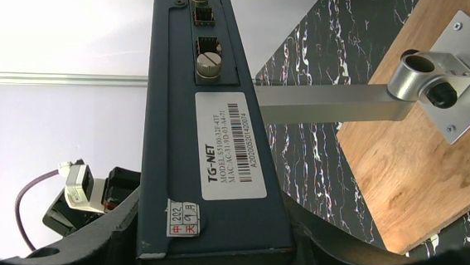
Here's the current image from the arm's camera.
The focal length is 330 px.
Measured at the fingertips, my distance to the metal bracket at 457,41 is 338 mm.
Measured at the fingertips, my distance to the wooden board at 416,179 is 348 mm.
